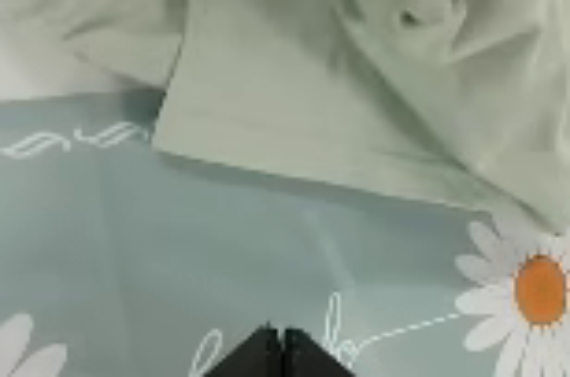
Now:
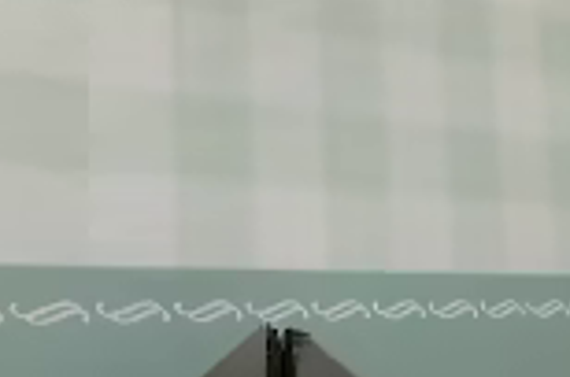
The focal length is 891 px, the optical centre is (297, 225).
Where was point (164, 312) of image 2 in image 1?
[68, 140]
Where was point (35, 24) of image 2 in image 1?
out of view
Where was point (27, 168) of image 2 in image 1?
out of view
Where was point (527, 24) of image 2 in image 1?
out of view
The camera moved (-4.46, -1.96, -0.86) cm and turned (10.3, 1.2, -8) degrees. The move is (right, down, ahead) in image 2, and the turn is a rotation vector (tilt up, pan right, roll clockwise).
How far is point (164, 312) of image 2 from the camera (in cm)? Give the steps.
In image 1: (68, 140)
Lens distortion: small
With the camera's turn undone = (68, 140) rotated by (-10.3, -1.2, 8) degrees = (52, 268)
Shift in x = 52 - 164 = -112 px
Pixels from centre = 52 - 297 = -245 px
Depth = (focal length × move right - pixels from centre × move ahead) / shift = (891 × (-4.46) - (-245) × (-0.86)) / (-112) = (-3973.86 - 210.7) / (-112) = -4184.56 / (-112) = 37.4 cm
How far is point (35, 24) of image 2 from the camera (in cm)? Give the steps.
In image 1: out of view, so can't triangulate
Depth ≈ 36.2 cm
